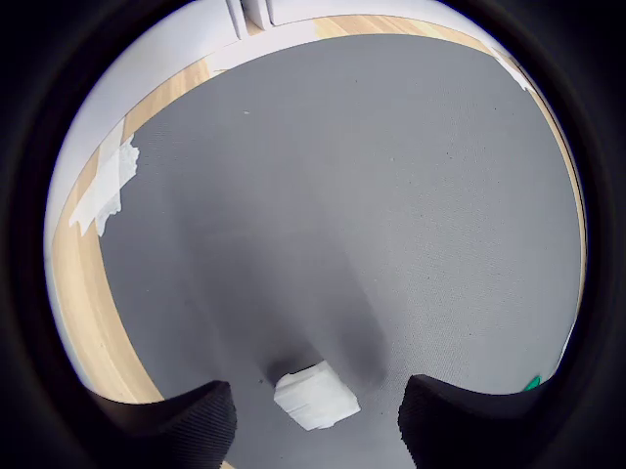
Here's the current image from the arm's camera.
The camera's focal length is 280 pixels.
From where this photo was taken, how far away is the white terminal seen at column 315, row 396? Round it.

0.08 m

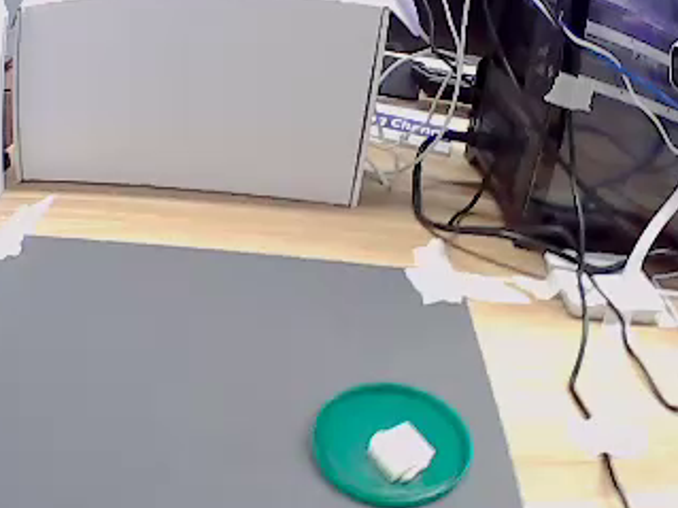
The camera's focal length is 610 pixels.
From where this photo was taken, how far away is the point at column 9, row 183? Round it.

0.52 m

